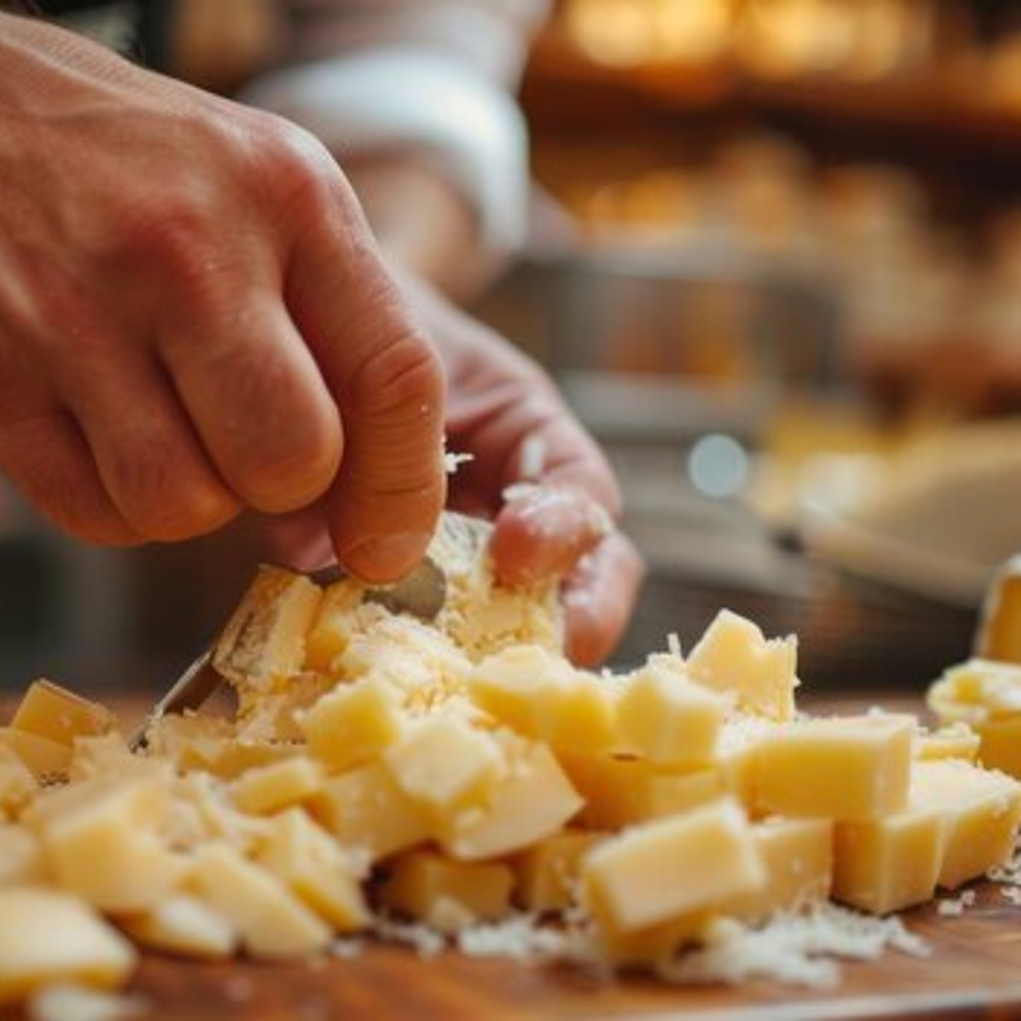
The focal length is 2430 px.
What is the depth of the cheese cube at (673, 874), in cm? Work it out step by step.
Edges: (582, 897), (756, 843)
Real size ~ 3.2 cm
Size in the image = sqrt((756 - 582)**2 + (897 - 843)**2) = 182 px
Distance from the camera = focal length * real size / size in the image = 2430 * 3.2 / 182 = 42.7 cm
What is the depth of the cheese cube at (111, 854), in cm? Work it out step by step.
Edges: (43, 865), (183, 865)
Real size ~ 2.4 cm
Size in the image = 183 - 43 = 140 px
Distance from the camera = focal length * real size / size in the image = 2430 * 2.4 / 140 = 41.7 cm
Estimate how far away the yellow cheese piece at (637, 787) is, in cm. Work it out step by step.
Edges: (575, 789), (731, 789)
Real size ~ 2.9 cm
Size in the image = 731 - 575 = 156 px
Distance from the camera = focal length * real size / size in the image = 2430 * 2.9 / 156 = 45.2 cm
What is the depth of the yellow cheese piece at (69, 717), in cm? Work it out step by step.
Edges: (26, 692), (113, 731)
Real size ~ 2.0 cm
Size in the image = sqrt((113 - 26)**2 + (731 - 692)**2) = 95 px
Distance from the camera = focal length * real size / size in the image = 2430 * 2.0 / 95 = 51.2 cm
